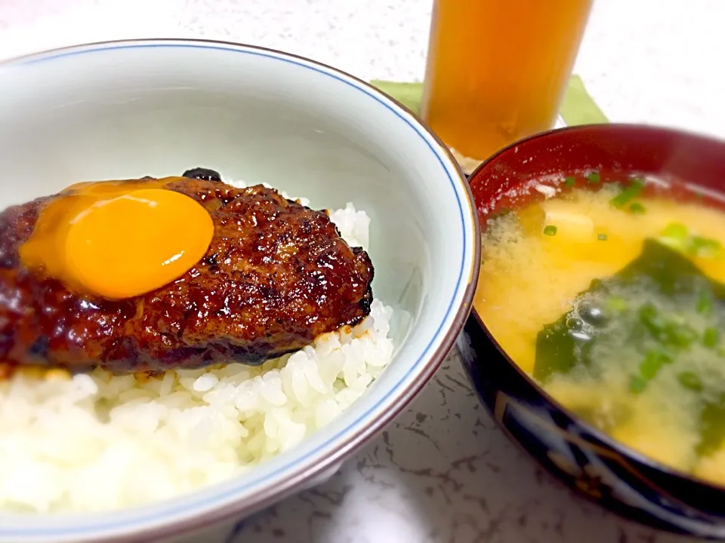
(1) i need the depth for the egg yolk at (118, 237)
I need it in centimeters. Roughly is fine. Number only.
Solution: 24
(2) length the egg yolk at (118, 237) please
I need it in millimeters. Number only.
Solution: 53
